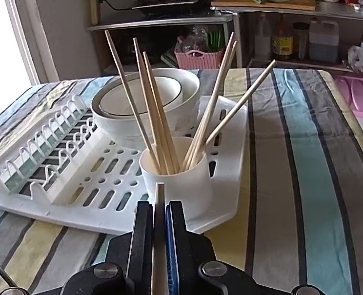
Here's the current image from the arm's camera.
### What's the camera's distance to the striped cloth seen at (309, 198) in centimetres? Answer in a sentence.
The range from the camera to the striped cloth seen at (309, 198) is 31.6 centimeters.

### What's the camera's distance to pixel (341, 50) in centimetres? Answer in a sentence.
The range from the camera to pixel (341, 50) is 137.0 centimeters.

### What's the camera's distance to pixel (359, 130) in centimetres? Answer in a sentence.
The range from the camera to pixel (359, 130) is 40.0 centimeters.

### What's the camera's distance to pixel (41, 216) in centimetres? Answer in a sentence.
The range from the camera to pixel (41, 216) is 32.0 centimeters.

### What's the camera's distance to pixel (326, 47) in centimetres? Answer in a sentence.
The range from the camera to pixel (326, 47) is 132.8 centimeters.

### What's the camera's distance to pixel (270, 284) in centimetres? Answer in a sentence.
The range from the camera to pixel (270, 284) is 24.2 centimeters.

